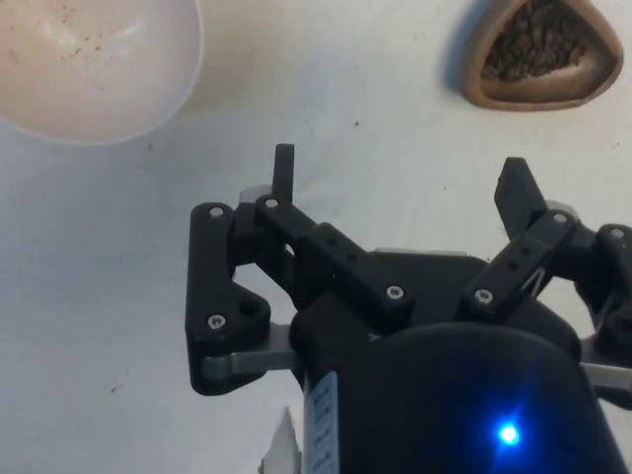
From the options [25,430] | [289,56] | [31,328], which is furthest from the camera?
[25,430]

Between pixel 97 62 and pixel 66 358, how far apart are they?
26.5cm

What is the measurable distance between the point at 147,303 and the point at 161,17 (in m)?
0.222

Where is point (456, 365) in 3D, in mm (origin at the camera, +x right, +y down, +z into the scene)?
(26, 22, 113)

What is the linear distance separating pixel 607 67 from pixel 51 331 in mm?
423

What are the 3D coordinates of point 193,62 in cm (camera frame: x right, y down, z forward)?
(-5.8, -8.6, 28.1)

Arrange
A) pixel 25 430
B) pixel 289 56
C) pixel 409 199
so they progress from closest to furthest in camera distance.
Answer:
pixel 289 56 < pixel 409 199 < pixel 25 430

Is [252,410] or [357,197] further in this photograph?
[252,410]

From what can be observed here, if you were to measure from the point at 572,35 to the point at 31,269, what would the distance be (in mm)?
377

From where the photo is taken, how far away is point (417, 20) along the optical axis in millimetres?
332

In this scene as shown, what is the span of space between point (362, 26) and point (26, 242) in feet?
0.855

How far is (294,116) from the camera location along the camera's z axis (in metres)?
0.363

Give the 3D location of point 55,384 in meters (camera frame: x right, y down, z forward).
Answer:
(-0.220, 0.115, 0.508)

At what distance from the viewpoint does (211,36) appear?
0.327 meters

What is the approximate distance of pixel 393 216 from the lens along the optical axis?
0.423 m

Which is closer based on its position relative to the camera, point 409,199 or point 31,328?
point 409,199

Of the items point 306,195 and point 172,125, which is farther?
point 306,195

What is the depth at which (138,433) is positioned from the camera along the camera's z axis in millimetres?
568

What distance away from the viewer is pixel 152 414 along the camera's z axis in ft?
1.803

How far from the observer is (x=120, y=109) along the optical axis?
315 millimetres

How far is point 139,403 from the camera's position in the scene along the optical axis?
53.6 centimetres

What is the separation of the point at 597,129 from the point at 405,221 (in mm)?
137

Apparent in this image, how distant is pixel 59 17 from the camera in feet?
1.013
